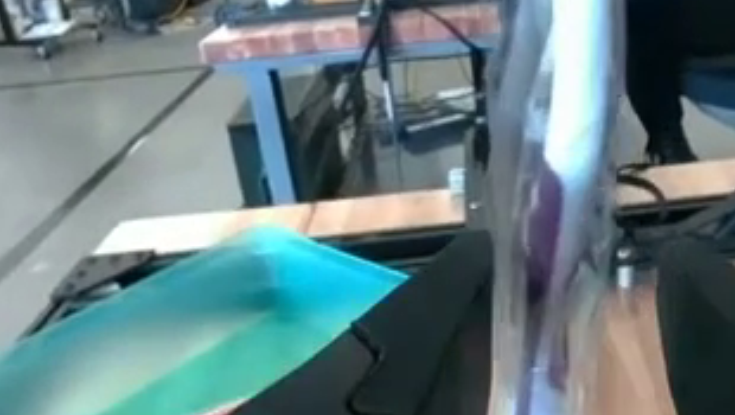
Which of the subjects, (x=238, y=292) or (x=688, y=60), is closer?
(x=238, y=292)

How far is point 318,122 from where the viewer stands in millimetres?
2167

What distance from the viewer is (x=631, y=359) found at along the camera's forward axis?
0.476 m

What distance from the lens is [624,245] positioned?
0.560m

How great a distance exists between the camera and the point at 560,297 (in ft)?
0.301

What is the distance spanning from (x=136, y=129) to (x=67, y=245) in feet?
4.082

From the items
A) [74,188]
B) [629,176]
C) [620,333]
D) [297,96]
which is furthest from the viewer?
[74,188]

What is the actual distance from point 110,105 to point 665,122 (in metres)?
3.415

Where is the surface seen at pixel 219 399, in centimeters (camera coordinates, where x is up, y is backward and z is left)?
(-12.1, -52.1, 9.0)

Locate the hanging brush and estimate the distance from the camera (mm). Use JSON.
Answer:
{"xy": [551, 122], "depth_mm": 77}

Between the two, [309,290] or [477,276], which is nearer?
[477,276]

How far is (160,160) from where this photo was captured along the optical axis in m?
3.606

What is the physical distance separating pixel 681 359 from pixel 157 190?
10.864 feet

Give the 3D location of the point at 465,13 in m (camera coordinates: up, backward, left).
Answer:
(0.404, -1.565, -0.205)

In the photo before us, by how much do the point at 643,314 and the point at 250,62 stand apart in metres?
1.237

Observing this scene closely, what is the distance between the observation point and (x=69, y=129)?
4247 mm

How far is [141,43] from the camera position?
18.533 ft

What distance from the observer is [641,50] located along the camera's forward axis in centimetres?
194.4
